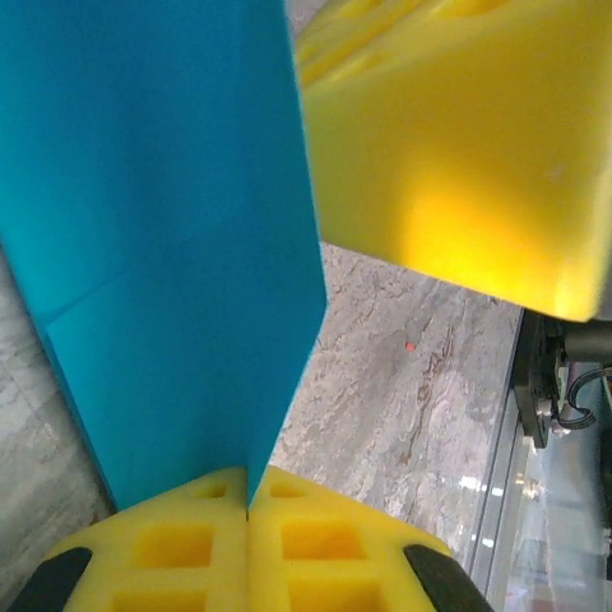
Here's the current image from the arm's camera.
Question: How far do I need to slide sideways to line up with the paper @ 167,255? (in m) Format: JSON Positive means right.
Answer: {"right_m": -0.012}

Question: Up or down from the gripper's aim in the wrist cam: how far to the paper @ 167,255? (in m) Format: JSON Count down as positive.
Answer: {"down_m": -0.046}

